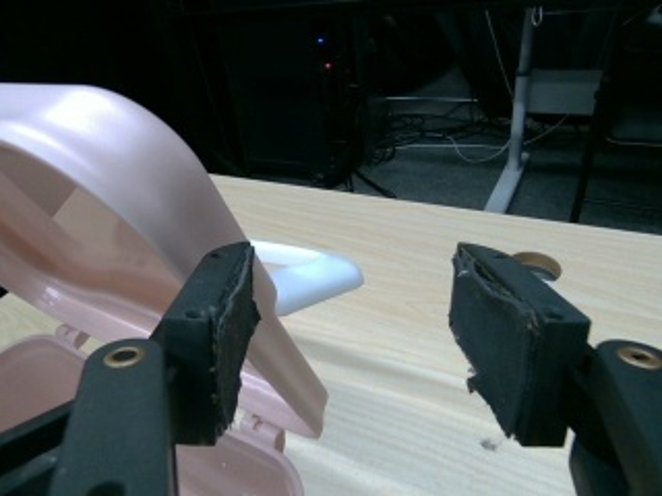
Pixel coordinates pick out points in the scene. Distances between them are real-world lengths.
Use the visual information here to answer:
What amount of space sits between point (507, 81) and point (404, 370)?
1710 mm

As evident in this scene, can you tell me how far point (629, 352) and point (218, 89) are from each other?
68.23 inches

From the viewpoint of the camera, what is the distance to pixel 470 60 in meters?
1.889

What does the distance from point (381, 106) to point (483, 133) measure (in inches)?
18.33

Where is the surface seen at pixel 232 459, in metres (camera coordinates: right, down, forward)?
(-0.048, 0.104, 0.219)

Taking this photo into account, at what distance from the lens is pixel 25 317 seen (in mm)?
487

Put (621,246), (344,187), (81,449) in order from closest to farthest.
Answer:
1. (81,449)
2. (621,246)
3. (344,187)

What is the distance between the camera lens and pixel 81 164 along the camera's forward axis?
8.9 centimetres

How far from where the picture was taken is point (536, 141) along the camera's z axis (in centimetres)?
188.7

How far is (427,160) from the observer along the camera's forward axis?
6.284 feet

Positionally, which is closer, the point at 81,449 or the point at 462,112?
the point at 81,449

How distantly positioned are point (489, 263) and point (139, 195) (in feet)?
0.240

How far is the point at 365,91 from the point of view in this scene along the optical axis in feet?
5.887

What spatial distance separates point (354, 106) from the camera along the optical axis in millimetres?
1824

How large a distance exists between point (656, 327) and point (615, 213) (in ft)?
4.232

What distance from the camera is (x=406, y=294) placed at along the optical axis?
43.6 cm

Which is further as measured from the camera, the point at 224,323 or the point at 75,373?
the point at 75,373

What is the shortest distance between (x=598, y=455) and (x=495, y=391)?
0.067 ft

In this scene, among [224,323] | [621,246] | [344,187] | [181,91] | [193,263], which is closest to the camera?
[224,323]

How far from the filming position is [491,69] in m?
1.866

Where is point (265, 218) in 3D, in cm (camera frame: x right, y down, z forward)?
(-8.5, -3.9, 58.0)

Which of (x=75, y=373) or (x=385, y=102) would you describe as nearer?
(x=75, y=373)

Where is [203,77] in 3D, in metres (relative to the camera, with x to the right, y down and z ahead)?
(-0.444, -0.595, 1.545)
